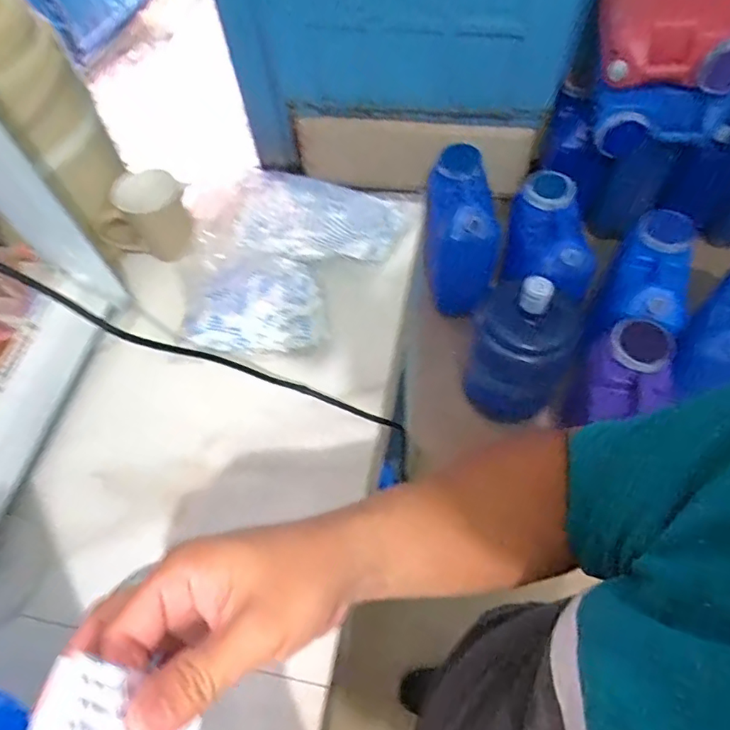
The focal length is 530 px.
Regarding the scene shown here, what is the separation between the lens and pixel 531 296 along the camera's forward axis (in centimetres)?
118.3

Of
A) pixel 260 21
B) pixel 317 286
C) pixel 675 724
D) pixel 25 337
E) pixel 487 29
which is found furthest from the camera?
pixel 260 21

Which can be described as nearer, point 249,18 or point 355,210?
point 355,210

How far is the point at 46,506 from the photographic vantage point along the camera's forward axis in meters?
0.56

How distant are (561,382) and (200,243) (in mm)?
873

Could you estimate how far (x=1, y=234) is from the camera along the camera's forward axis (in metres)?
0.61

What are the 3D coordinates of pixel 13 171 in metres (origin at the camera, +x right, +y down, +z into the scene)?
(-0.320, -0.176, 0.481)

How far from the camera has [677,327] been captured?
117.3 cm

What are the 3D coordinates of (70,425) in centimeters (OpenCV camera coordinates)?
(-31.8, 6.6, 57.3)

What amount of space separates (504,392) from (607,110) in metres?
0.83

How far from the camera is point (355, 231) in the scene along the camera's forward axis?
689 mm

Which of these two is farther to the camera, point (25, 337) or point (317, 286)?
point (317, 286)

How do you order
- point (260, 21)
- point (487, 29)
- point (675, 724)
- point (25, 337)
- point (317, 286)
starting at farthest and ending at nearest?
point (260, 21)
point (487, 29)
point (317, 286)
point (25, 337)
point (675, 724)

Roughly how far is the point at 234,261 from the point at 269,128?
1.43m

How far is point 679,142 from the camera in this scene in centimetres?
138.7

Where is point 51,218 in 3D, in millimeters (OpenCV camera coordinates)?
(-311, -145, 525)

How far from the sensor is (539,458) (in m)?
0.37

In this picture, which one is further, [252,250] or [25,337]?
[252,250]

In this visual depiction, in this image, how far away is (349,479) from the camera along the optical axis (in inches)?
22.58

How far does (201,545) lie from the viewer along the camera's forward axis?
0.839 feet

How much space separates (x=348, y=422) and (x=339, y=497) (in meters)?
0.08

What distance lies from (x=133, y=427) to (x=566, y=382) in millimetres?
961

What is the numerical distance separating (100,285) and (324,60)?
124.7 centimetres
